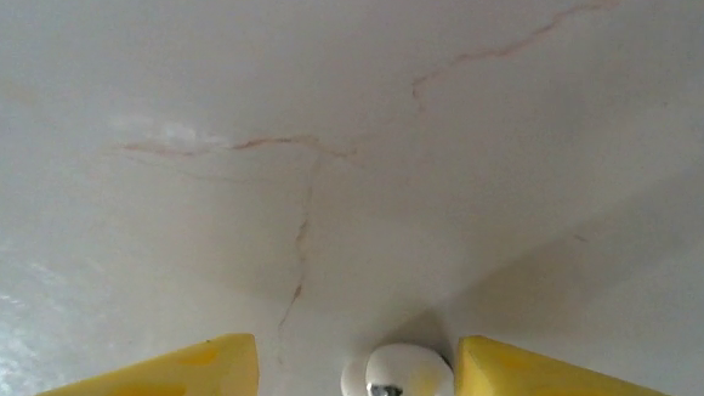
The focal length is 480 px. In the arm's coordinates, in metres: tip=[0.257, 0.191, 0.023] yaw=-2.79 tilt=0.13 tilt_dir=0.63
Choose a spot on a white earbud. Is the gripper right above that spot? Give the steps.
White earbud: at (402, 383)
Going straight down, the gripper lands at: (361, 323)
Gap right in the picture ≈ 0.010 m
Gap up in the picture ≈ -0.009 m
Picture right, in the arm's axes = (cos(yaw), sin(yaw)) = (cos(-2.79), sin(-2.79)) = (-0.939, -0.344)
Picture up, in the arm's axes = (-sin(yaw), cos(yaw)) = (0.344, -0.939)
Move = gap right * picture right + gap up * picture up = 0.010 * (-0.939, -0.344) + (-0.009) * (0.344, -0.939) = (-0.012, 0.005) m
Target = tip + move = (0.257, 0.191) + (-0.012, 0.005) = (0.245, 0.196) m
Distance to move = sqrt((-0.012)^2 + 0.005^2) = 0.013 m
Lined up (within 0.02 m)? 0.013 < 0.02, so yes
